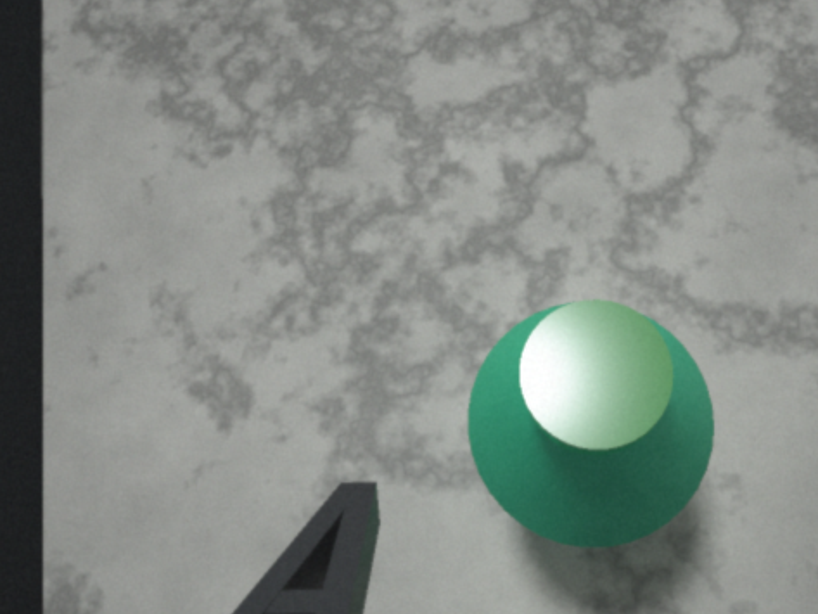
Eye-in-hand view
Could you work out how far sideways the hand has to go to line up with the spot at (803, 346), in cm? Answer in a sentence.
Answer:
The left/right displacement of the spot at (803, 346) relative to the tool tip is 12.9 centimeters right.
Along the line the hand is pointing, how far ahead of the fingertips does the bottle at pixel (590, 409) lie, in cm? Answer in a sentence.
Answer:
The gripper's remaining advance to be level with the bottle at pixel (590, 409) is 4.4 centimeters.
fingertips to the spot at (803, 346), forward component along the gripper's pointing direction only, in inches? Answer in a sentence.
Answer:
Ignoring sideways offset, the spot at (803, 346) is ahead of the fingertips along the tool axis by 9.5 inches.
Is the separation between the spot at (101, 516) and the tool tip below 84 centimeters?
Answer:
yes
